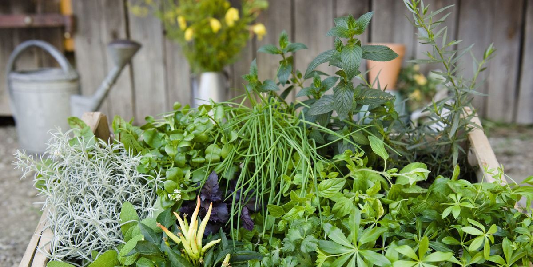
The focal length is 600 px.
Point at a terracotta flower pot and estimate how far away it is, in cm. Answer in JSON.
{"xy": [387, 67], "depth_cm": 207.2}
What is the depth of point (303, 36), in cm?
210.5
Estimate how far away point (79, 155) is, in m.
1.02
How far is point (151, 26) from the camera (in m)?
2.10
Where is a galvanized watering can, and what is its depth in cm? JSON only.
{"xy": [55, 92], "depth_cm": 190.3}
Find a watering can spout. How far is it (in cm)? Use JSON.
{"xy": [119, 62], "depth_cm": 180.9}
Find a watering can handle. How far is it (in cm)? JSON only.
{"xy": [45, 48], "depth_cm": 184.8}
